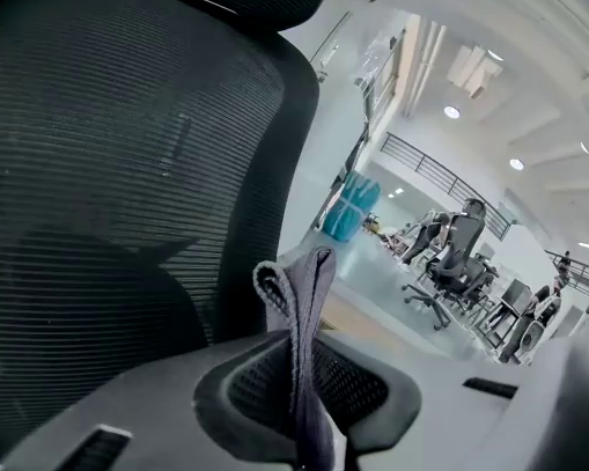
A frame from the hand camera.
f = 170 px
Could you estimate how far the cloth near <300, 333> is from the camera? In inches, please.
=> 3.6 in.
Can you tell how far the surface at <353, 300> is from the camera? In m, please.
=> 1.188 m.
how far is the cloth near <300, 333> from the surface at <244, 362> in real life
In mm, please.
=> 39 mm.
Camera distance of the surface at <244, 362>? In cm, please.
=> 6.3 cm.
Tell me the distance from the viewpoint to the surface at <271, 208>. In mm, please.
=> 189 mm.
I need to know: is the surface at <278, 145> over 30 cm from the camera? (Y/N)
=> N.
